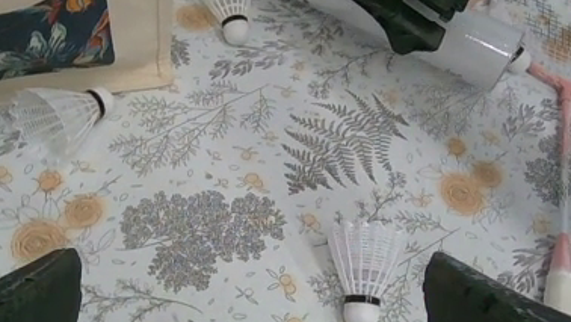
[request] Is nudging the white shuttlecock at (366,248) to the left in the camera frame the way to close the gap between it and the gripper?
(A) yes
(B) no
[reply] A
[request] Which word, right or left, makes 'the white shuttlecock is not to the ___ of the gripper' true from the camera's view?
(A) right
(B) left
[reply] B
